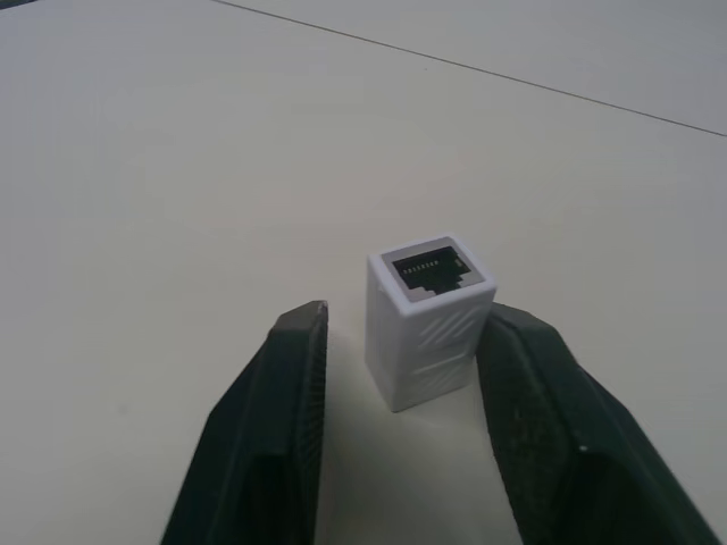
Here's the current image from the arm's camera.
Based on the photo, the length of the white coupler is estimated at 3 centimetres.
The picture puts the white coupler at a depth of 8 centimetres.
